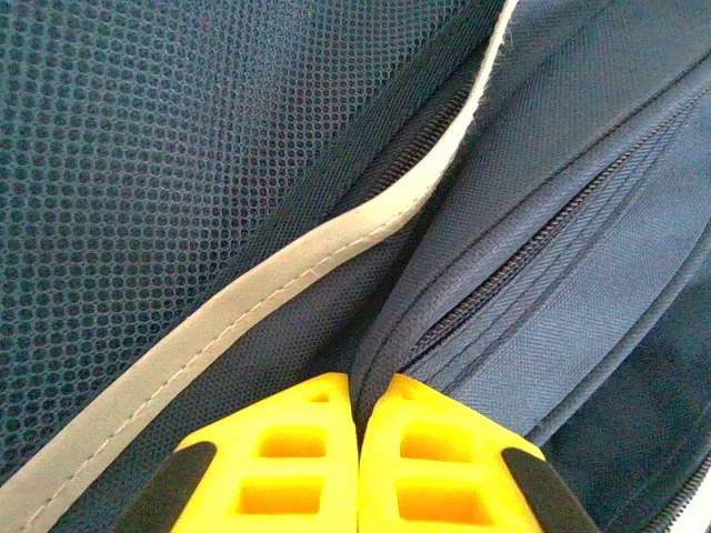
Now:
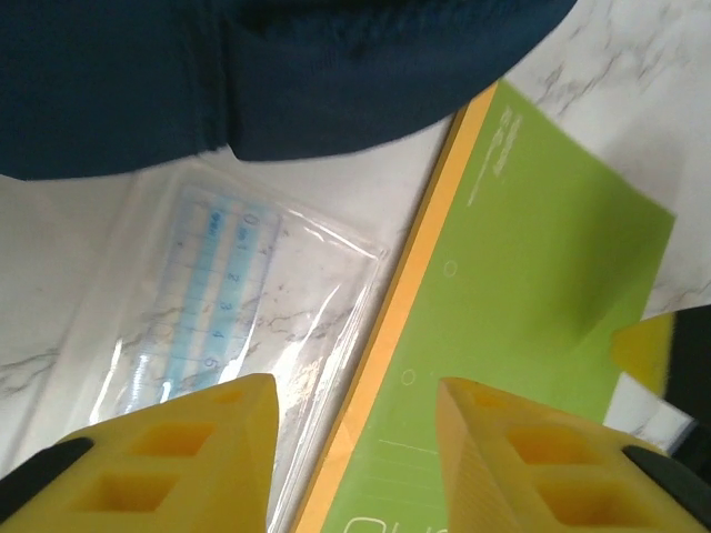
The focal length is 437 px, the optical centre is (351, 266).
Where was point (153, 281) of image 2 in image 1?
out of view
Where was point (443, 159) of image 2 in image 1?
hidden
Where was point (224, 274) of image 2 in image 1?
out of view
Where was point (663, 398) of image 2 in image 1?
out of view
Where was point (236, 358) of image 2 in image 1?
out of view
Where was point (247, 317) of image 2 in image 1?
out of view
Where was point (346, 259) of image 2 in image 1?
out of view
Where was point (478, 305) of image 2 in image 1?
out of view
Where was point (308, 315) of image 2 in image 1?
out of view
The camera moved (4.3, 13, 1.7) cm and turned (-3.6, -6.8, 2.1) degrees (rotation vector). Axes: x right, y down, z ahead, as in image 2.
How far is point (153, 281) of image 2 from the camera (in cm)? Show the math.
Match in image 1: out of view, so can't triangulate
Depth by eye ≈ 13.6 cm
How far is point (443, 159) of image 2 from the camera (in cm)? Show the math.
Match in image 1: hidden, so can't triangulate
Depth by eye ≈ 17.7 cm
